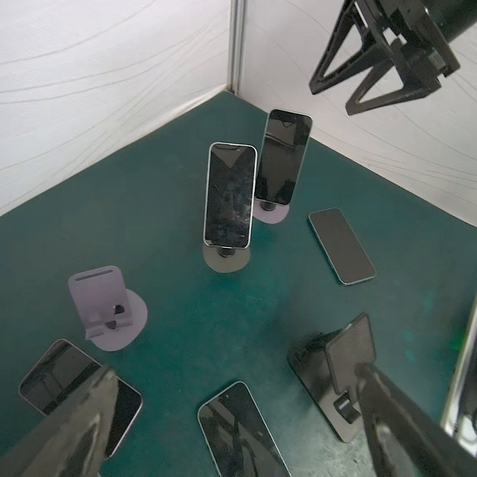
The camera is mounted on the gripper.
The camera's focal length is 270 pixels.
Q: Compute the distance along the gripper's forward axis from the finger tips to the phone at (236, 433). Answer in a sentence.
A: Looking down the gripper's axis, the fingertips are behind the phone at (236, 433) by 0.125 meters.
Q: Gripper-to-phone at (236, 433) alignment offset, please. Answer in a sentence.
A: The in-plane displacement between the gripper axis and the phone at (236, 433) amounts to 0.001 meters to the right and 0.269 meters down.
